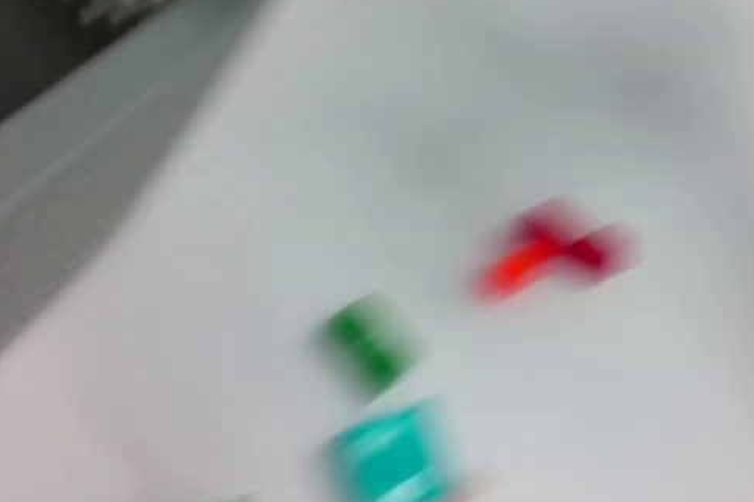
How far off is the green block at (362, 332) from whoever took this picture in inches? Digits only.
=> 13.6
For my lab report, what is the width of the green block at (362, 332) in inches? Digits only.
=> 1.3
